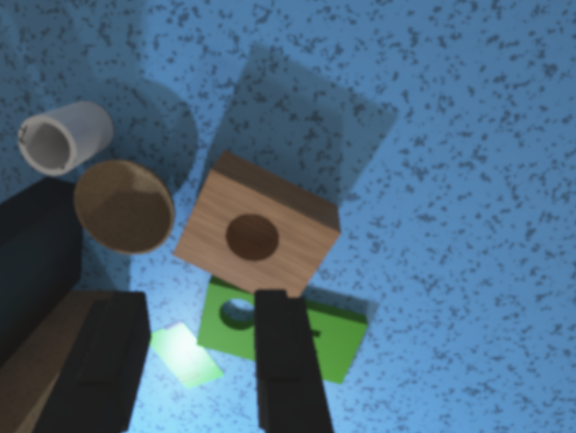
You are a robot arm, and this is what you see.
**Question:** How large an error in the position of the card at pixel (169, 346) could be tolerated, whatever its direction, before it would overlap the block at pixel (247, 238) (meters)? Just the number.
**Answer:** 0.109

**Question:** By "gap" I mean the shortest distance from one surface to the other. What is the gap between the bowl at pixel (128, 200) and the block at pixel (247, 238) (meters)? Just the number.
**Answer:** 0.010

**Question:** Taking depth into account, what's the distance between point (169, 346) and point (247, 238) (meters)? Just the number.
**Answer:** 0.184

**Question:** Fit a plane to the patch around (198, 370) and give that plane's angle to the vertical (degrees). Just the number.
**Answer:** 90

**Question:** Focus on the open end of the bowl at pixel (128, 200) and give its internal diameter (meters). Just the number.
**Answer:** 0.083

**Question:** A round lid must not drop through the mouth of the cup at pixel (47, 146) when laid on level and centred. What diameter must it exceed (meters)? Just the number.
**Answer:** 0.036

